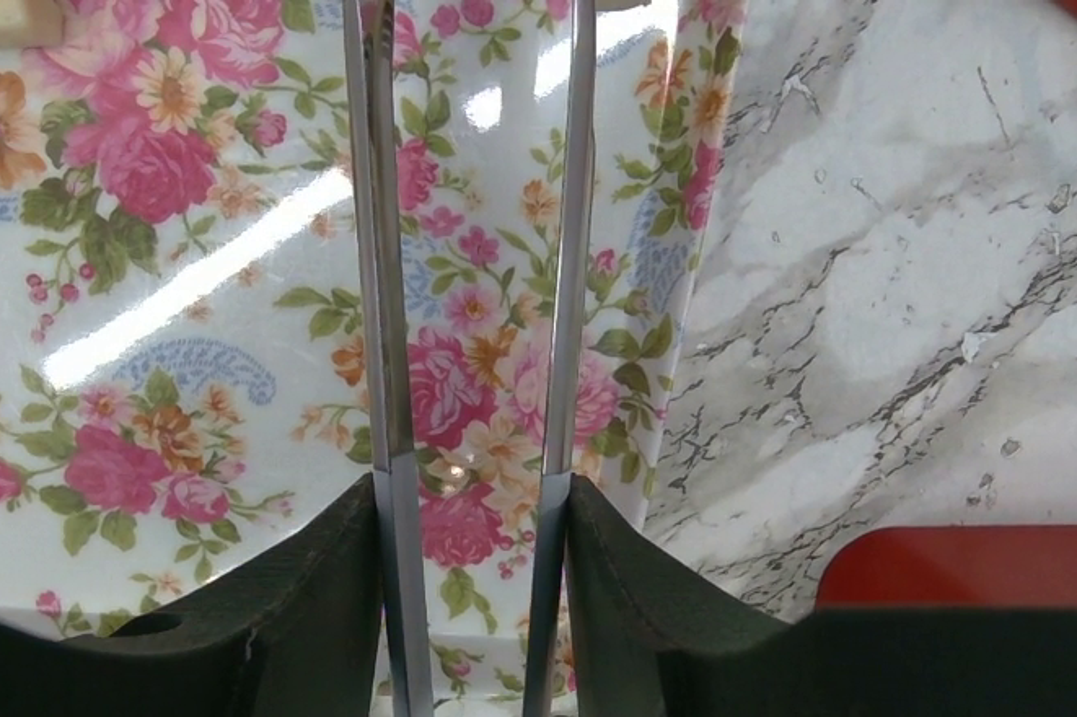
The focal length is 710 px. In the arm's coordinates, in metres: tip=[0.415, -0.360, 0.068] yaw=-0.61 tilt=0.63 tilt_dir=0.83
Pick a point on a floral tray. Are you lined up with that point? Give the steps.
Floral tray: at (88, 346)
Going straight down, the gripper lands at: (466, 430)
Error right in the image ≈ -0.093 m
Error up in the image ≈ 0.024 m
Image right, in the arm's axes = (cos(yaw), sin(yaw)) = (cos(-0.61), sin(-0.61)) = (0.820, -0.573)
Image up, in the arm's axes = (-sin(yaw), cos(yaw)) = (0.573, 0.820)
Move = error right × image right + error up × image up = -0.093 × (0.820, -0.573) + 0.024 × (0.573, 0.820) = (-0.063, 0.073) m
New position = tip + move = (0.415, -0.360) + (-0.063, 0.073) = (0.352, -0.287) m
Distance to move = √((-0.063)² + 0.073²) = 0.096 m
Lined up (within 0.02 m)? 0.096 ≥ 0.02, so no
